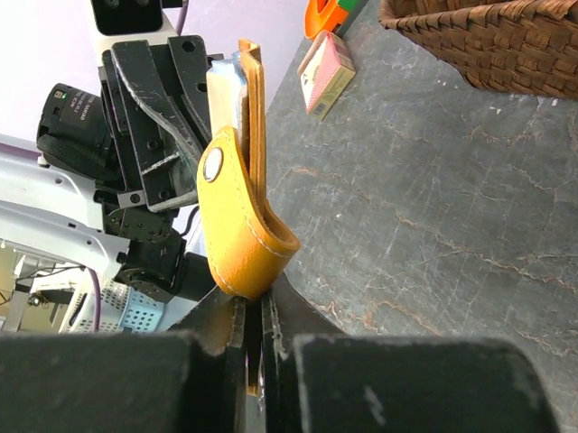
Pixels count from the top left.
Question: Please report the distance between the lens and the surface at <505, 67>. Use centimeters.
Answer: 19.2

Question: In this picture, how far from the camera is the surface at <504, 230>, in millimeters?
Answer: 204

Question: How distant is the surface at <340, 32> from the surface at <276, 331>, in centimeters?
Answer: 46.6

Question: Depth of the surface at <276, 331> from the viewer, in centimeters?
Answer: 7.7

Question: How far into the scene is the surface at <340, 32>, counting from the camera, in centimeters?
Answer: 47.1

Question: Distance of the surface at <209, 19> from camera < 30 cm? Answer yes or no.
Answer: No.

